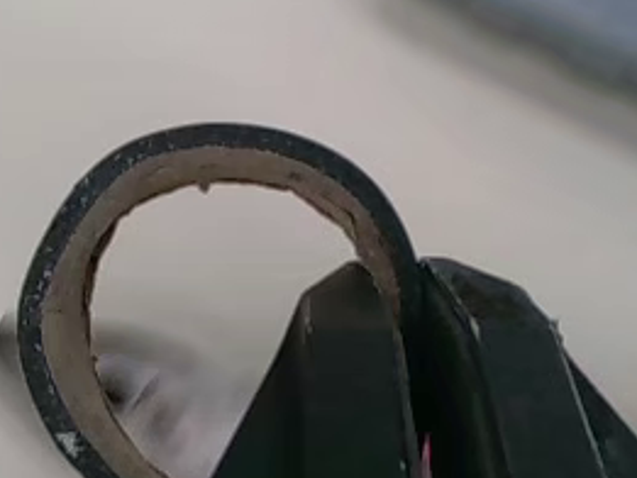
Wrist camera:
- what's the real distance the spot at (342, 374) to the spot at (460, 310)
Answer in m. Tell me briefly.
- From the spot at (342, 374) to the spot at (460, 310) it is 0.015 m.
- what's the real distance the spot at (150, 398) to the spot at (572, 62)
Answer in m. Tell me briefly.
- From the spot at (150, 398) to the spot at (572, 62) it is 0.121 m.
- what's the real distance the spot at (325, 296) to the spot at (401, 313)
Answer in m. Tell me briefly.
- From the spot at (325, 296) to the spot at (401, 313) it is 0.011 m.
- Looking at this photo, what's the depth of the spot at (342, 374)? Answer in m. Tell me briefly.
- In this image, the depth of the spot at (342, 374) is roughly 0.072 m.
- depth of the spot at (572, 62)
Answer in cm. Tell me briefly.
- Along the camera's viewing axis, the spot at (572, 62) is 21.9 cm out.
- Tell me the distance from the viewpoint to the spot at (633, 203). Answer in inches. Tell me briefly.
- The spot at (633, 203) has a depth from the camera of 8.2 in.
